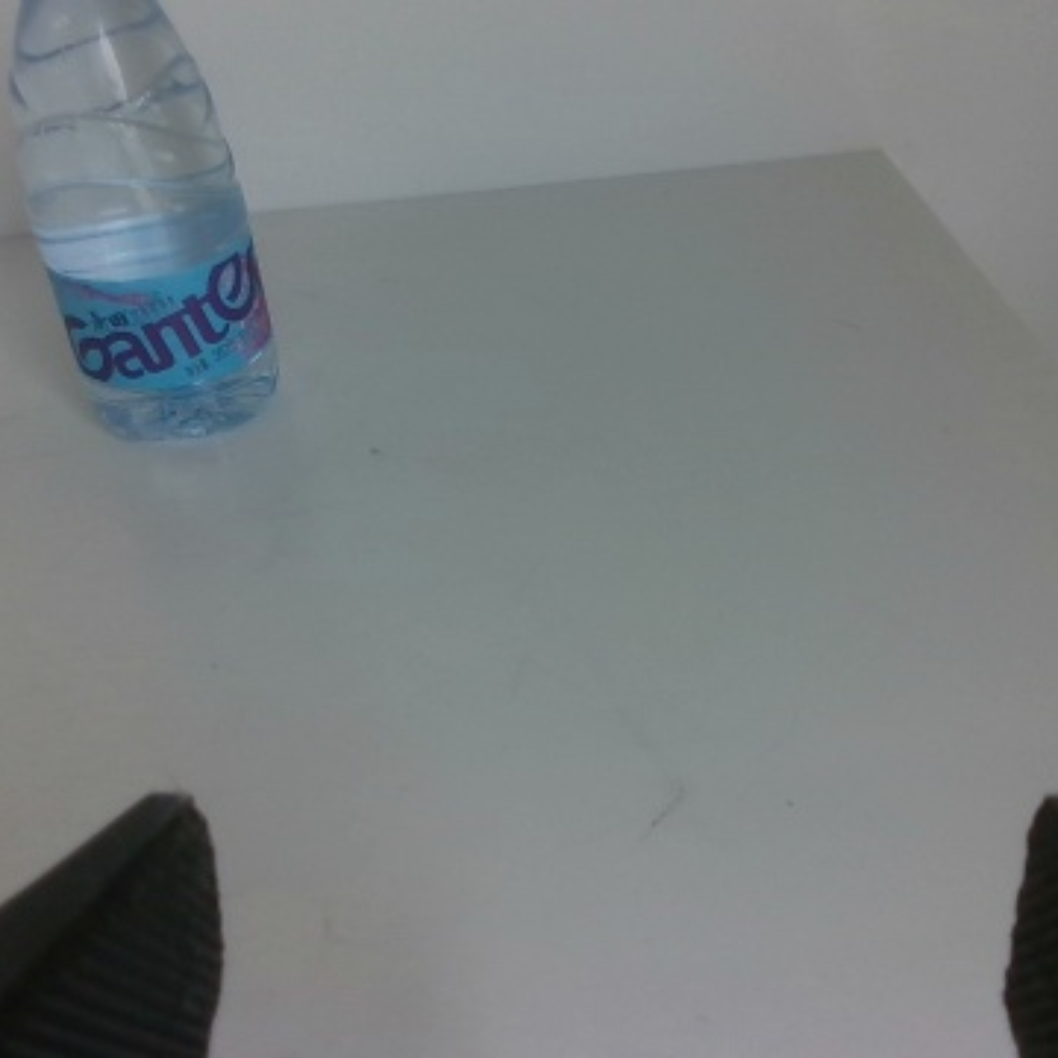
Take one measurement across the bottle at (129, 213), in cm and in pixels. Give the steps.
Real span ≈ 6.6 cm
Endpoints: (37, 237), (240, 186)
Span in the image = √((240 − 37)² + (237 − 186)²) = 209 px
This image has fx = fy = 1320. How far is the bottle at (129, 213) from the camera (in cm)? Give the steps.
Depth = focal length × real span ÷ span in the image = 1320 × 6.6 ÷ 209 = 41.7 cm
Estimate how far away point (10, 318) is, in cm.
56.1
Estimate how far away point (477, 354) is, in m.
0.507
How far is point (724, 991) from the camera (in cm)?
26.4
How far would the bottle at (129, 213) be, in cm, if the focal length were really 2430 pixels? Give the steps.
Depth = focal length × real span ÷ span in the image = 2430 × 6.6 ÷ 209 = 76.7 cm
